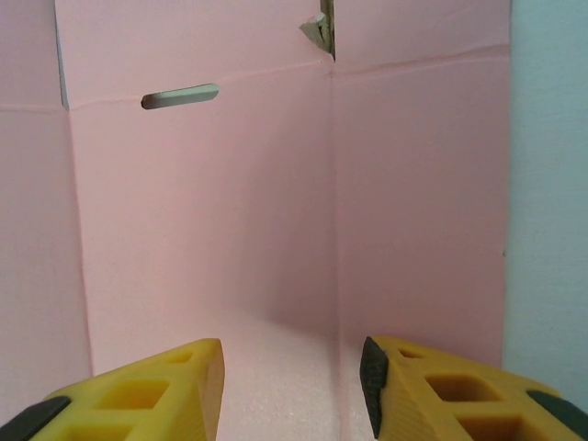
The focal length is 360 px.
1. i need the depth for pixel (82, 336)
(A) 13.3 cm (B) 58.6 cm (C) 6.3 cm (D) 27.9 cm
(A) 13.3 cm
2. Which has the larger depth value, pixel (395, 100) or pixel (196, 220)?
(A) pixel (395, 100) (B) pixel (196, 220)
(B) pixel (196, 220)
3. How much farther than pixel (288, 180) is pixel (90, 43) from the camera?
(A) 1.2 cm (B) 5.8 cm (C) 2.7 cm (D) 0.6 cm
(C) 2.7 cm
4. What's the depth to pixel (77, 201)?
(A) 6.1 cm (B) 3.0 cm (C) 25.1 cm (D) 12.4 cm
(D) 12.4 cm
5. Depth reading at pixel (412, 126)?
(A) 4.2 cm (B) 7.4 cm
(B) 7.4 cm
6. what is distance between pixel (412, 126) and pixel (196, 220)
(A) 9.0 cm (B) 6.2 cm (C) 4.2 cm (D) 13.1 cm
(B) 6.2 cm
